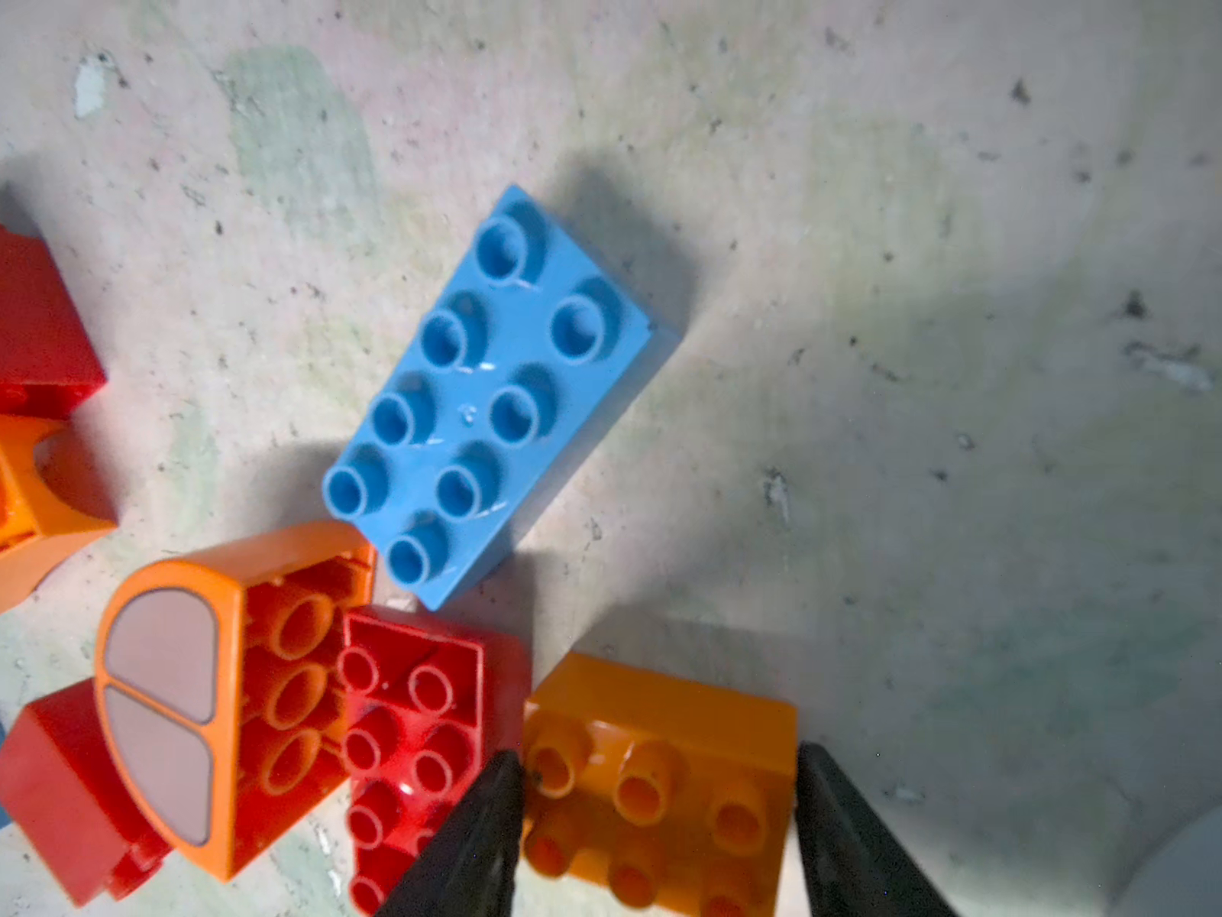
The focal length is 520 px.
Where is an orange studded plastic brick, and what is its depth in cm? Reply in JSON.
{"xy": [658, 759], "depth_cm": 8.6}
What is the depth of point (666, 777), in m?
0.085
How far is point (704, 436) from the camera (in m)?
0.096
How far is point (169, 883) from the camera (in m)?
0.165
